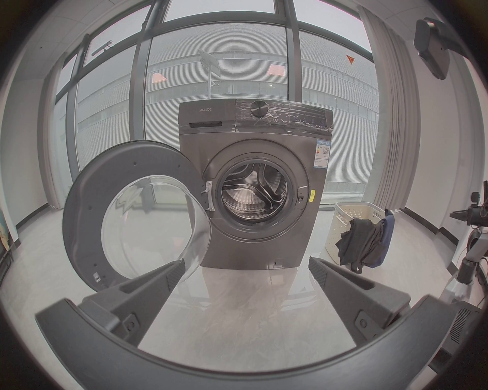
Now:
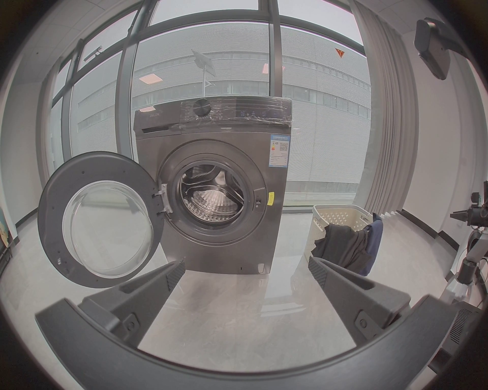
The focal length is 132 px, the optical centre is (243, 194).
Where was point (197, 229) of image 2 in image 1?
[239, 226]
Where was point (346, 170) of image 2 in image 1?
[354, 170]
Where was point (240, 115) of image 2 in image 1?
[293, 120]
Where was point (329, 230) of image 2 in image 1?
[354, 223]
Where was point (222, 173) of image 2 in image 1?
[254, 172]
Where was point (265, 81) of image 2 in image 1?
[284, 85]
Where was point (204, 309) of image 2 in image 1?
[245, 306]
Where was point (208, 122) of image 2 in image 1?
[264, 123]
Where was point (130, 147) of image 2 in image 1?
hidden
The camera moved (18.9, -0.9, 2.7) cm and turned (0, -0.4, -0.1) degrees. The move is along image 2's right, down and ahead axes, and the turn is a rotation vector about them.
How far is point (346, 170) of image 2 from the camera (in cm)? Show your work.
Match in image 1: (354, 170)
Lens distortion: too large to triangulate
Depth ≈ 124.4 cm
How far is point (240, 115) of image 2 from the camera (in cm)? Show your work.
Match in image 1: (293, 120)
Lens distortion: too large to triangulate
Depth ≈ 37.9 cm
